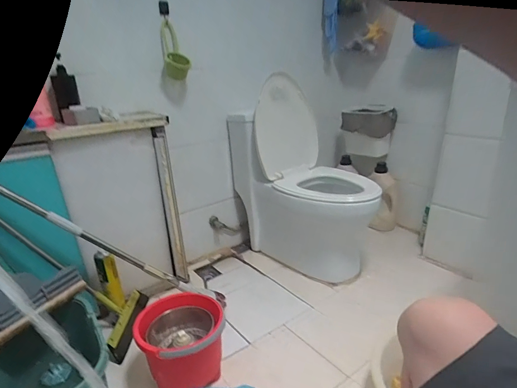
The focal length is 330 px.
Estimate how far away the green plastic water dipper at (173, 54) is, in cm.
115.6
